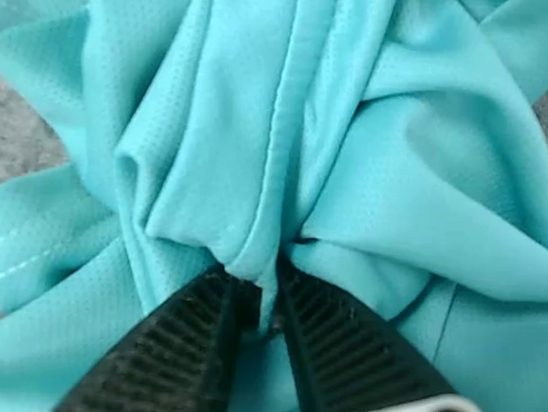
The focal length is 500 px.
How far does the surface at (322,395) sit from the surface at (5,43)?
[a] 16 cm [b] 10 cm
Answer:
[b] 10 cm
How far does the surface at (535,174) sit from the surface at (416,69)?
[a] 4 cm [b] 2 cm
Answer:
[a] 4 cm
How far does the surface at (394,78) sit from the surface at (37,26)?
[a] 4 cm [b] 8 cm
Answer:
[b] 8 cm
distance camera the surface at (298,19)
[a] 3 cm [b] 6 cm [c] 11 cm
Answer:
[c] 11 cm
